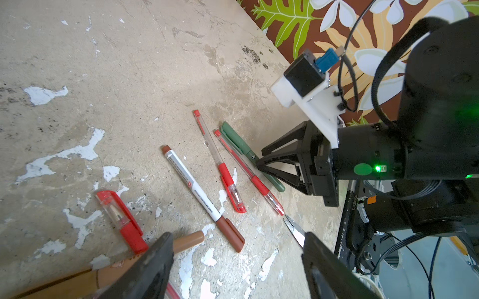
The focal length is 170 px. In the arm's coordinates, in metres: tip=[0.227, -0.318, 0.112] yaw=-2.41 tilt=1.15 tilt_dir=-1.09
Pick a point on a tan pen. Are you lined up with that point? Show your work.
Tan pen: pixel (186, 239)
Where the gripper would land if it went straight down: (189, 256)
Offset right in the image: about -0.010 m
Offset up in the image: about 0.011 m
Image right, in the arm's axes = (cos(yaw), sin(yaw)) = (cos(-2.41), sin(-2.41)) = (-0.744, -0.668)
Image up, in the arm's axes = (-sin(yaw), cos(yaw)) = (0.668, -0.744)
Move = offset right * image right + offset up * image up = -0.010 * (-0.744, -0.668) + 0.011 * (0.668, -0.744) = (0.015, -0.002) m
New position = tip + move = (0.227, -0.318) + (0.015, -0.002) = (0.242, -0.320) m
Distance to move = sqrt(0.015^2 + (-0.002)^2) = 0.015 m
Lined up (within 0.02 m)? 0.015 < 0.02, so yes
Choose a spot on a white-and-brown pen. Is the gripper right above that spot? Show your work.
White-and-brown pen: pixel (191, 181)
Where the gripper would land if it went straight down: (189, 256)
Offset right in the image: about -0.012 m
Offset up in the image: about 0.067 m
Image right, in the arm's axes = (cos(yaw), sin(yaw)) = (cos(-2.41), sin(-2.41)) = (-0.744, -0.668)
Image up, in the arm's axes = (-sin(yaw), cos(yaw)) = (0.668, -0.744)
Move = offset right * image right + offset up * image up = -0.012 * (-0.744, -0.668) + 0.067 * (0.668, -0.744) = (0.054, -0.042) m
New position = tip + move = (0.227, -0.318) + (0.054, -0.042) = (0.281, -0.360) m
Distance to move = sqrt(0.054^2 + (-0.042)^2) = 0.068 m
Lined up (within 0.02 m)? 0.068 >= 0.02, so no
